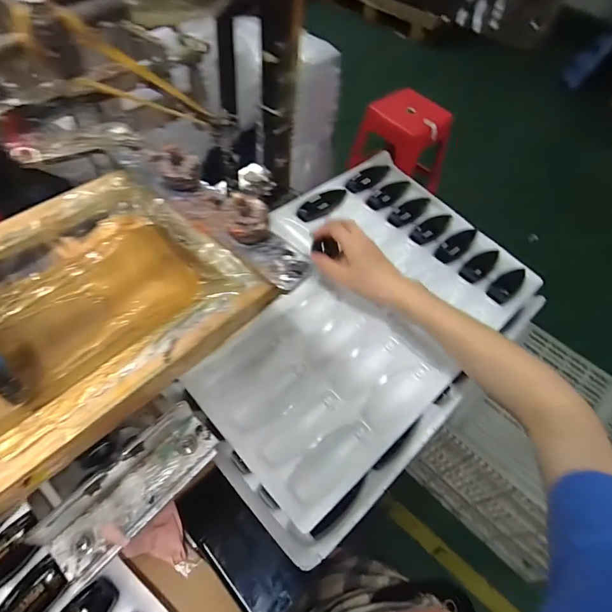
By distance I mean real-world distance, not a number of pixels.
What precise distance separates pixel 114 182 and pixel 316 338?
0.302m

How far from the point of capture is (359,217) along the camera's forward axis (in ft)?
2.159

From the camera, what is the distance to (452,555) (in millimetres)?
1245

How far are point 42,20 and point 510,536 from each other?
1402 mm

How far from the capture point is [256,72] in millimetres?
563

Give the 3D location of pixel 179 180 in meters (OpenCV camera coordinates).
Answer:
(-0.088, -0.087, 0.274)

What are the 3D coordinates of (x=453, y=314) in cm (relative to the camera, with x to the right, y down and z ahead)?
(16.1, 0.9, 43.0)

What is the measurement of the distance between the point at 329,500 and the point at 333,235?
0.996 ft

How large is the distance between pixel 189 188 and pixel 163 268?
6.2cm

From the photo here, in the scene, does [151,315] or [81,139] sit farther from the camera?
[81,139]

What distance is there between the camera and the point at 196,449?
1.135ft

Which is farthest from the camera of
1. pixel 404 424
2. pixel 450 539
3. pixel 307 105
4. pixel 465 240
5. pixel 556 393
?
pixel 307 105

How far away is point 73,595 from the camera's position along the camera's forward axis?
388 mm

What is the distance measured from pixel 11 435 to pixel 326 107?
1.730m

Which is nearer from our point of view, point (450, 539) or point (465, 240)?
point (465, 240)

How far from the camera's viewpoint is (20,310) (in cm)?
25.2

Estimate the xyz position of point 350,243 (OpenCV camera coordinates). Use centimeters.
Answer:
(5.4, -7.5, 47.7)

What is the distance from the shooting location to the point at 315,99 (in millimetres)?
1620

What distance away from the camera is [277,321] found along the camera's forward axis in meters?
0.527

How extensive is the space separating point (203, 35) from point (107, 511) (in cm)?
56.6

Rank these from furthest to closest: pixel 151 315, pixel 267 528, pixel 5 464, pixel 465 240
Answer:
pixel 465 240 → pixel 267 528 → pixel 151 315 → pixel 5 464

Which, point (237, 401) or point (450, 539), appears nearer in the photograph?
point (237, 401)

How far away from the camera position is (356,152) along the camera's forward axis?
6.294 feet
